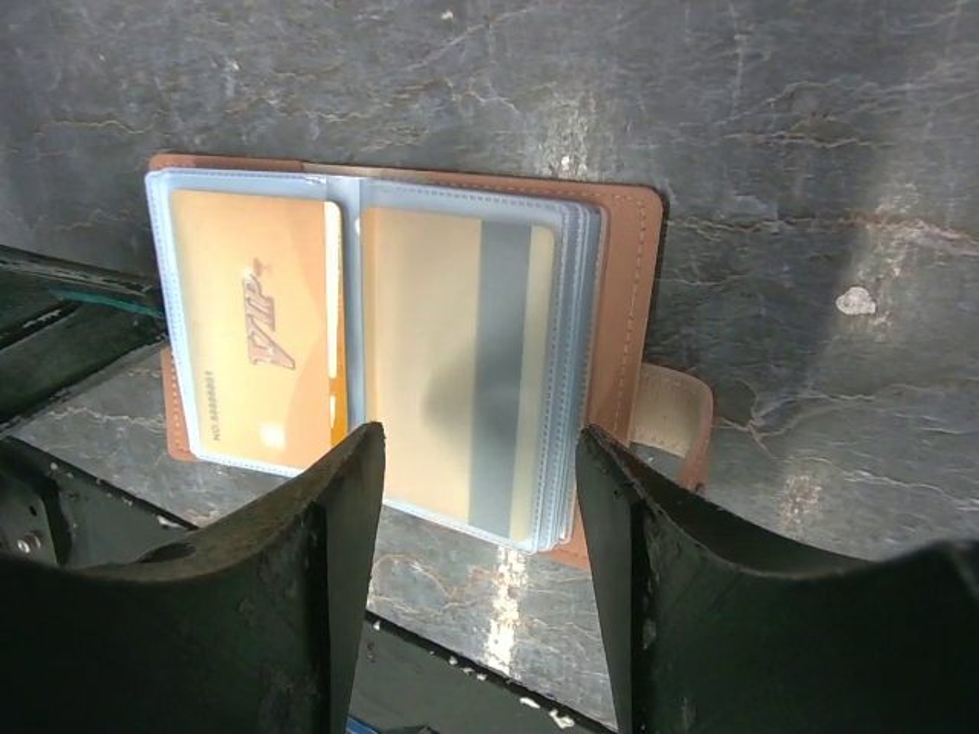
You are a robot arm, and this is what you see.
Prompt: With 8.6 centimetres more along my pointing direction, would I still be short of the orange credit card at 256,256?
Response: nope

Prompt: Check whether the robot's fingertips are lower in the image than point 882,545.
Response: nope

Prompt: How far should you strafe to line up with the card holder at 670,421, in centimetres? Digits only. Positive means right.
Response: 4.8

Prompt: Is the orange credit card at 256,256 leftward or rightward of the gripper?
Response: left

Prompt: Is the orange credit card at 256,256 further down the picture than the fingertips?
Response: nope

